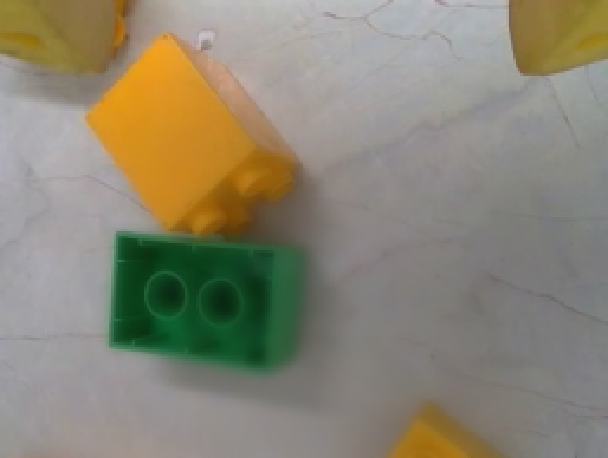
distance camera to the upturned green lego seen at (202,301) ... 0.163 meters
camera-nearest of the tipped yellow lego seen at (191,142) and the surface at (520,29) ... the surface at (520,29)
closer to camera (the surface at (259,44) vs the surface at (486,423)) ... the surface at (486,423)
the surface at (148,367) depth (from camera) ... 0.192 meters
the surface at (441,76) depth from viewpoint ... 0.166 meters
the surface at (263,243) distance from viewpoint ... 0.180 meters
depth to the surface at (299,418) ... 0.176 meters
